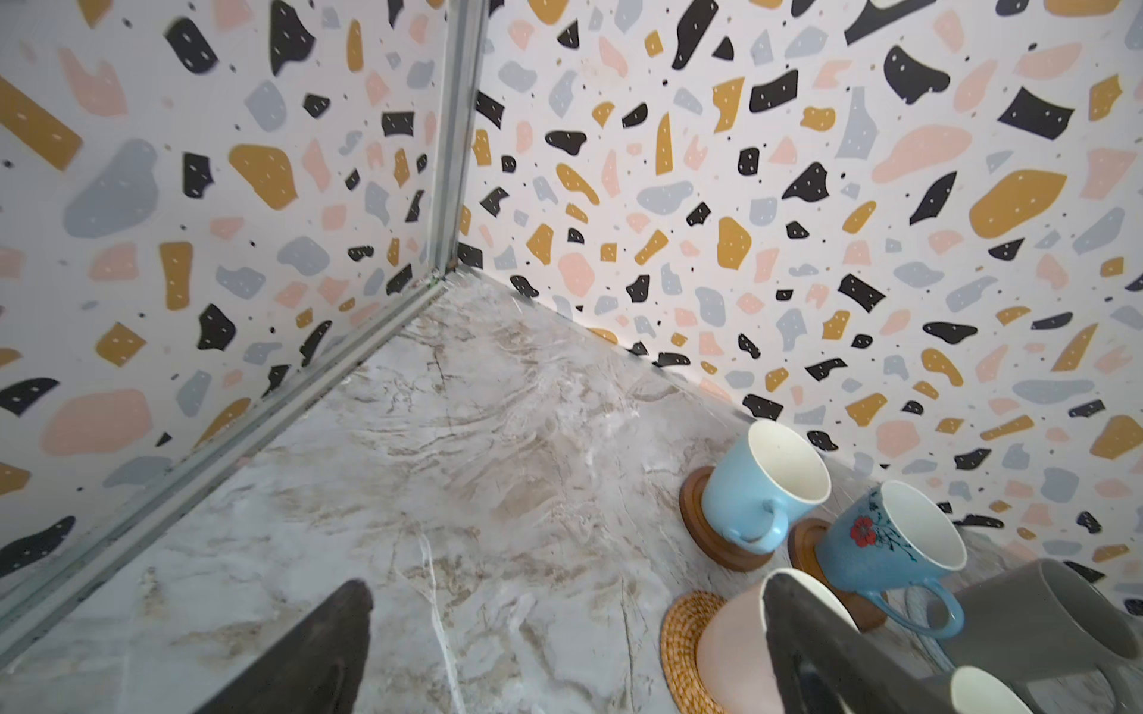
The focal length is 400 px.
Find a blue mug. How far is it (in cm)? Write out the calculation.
Position in the image: (768, 484)
Opposite edges: (724, 538), (806, 441)
Size in the image = √((806 − 724)² + (538 − 441)²) = 127 px
Actual size ≈ 11.9 cm
Distance from the camera = focal length × actual size ÷ size in the image = 400 × 11.9 ÷ 127 = 37.5 cm
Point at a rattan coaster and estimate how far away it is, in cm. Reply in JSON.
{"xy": [692, 611], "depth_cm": 35.5}
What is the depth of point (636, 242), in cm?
52.4
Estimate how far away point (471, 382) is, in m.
0.45
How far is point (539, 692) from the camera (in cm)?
28.6
